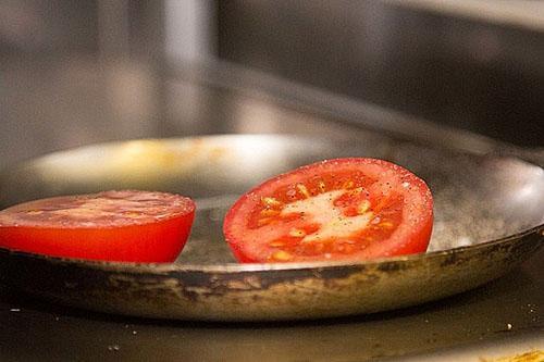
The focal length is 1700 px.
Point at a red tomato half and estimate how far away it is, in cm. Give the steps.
Position in the image: (332, 214)
Edges: (223, 227), (432, 203)
Size in the image = sqrt((432 - 223)**2 + (227 - 203)**2) = 210 px
Physical size ~ 6.8 cm
Distance from the camera = focal length * physical size / size in the image = 1700 * 6.8 / 210 = 55.0 cm
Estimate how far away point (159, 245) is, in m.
0.549
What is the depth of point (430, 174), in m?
0.644
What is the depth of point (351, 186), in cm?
56.7
